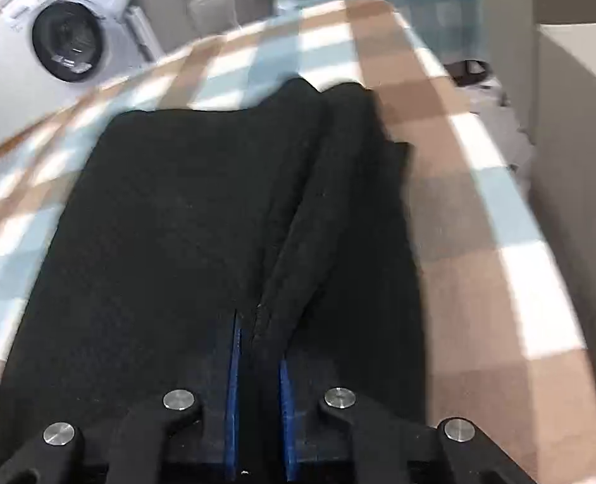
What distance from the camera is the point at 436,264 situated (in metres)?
0.23

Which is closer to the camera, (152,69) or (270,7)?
(152,69)

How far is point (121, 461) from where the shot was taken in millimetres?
63

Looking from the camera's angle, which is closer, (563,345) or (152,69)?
(563,345)

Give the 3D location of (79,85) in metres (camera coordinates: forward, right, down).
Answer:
(2.245, -1.515, -1.112)

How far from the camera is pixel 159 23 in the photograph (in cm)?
175.5

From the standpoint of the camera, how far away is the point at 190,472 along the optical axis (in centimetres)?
7.2

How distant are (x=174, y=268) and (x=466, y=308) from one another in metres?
0.18

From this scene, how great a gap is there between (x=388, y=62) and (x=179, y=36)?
6.058ft

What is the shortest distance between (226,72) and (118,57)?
2102mm

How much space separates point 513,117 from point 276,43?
0.86 metres

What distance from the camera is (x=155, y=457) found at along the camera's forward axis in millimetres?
65

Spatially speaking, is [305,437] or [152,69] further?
[152,69]

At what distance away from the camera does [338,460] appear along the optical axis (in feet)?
0.24

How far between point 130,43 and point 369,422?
258.0cm

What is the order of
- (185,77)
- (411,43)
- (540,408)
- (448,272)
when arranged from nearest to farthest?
(540,408) < (448,272) < (411,43) < (185,77)

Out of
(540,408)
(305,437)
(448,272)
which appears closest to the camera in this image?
(305,437)

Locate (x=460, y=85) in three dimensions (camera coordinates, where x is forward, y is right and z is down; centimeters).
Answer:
(117.9, 57.4, -52.8)

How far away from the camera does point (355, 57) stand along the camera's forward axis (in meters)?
0.44

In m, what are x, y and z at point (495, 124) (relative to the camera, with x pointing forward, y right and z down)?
(1.029, 0.609, -0.345)

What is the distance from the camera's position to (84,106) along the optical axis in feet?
2.19

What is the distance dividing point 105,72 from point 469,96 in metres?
2.19

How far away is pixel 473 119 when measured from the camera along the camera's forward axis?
0.986 feet
